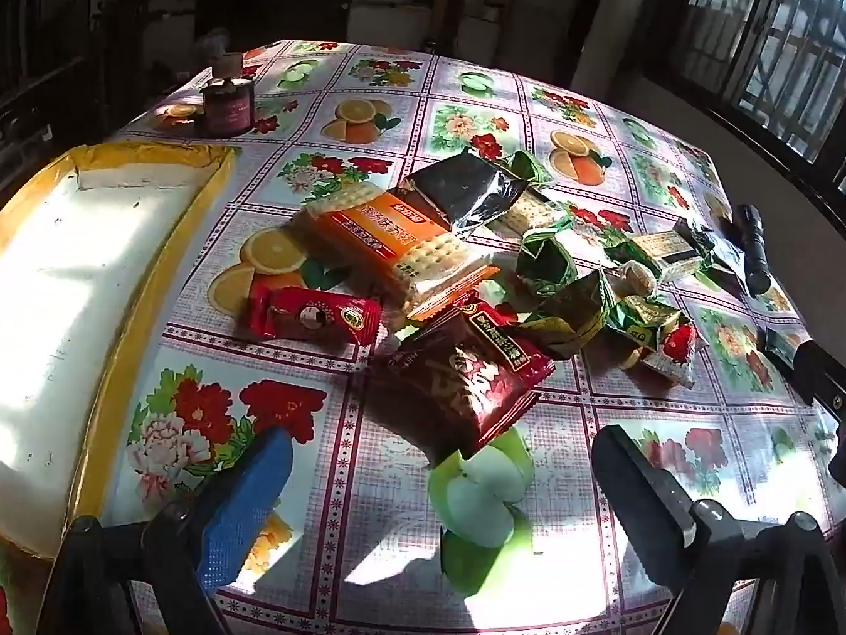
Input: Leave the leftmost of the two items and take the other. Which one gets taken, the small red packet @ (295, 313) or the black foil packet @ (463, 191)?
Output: the black foil packet
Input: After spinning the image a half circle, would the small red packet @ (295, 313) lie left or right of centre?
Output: right
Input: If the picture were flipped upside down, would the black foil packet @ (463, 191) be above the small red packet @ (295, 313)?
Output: no
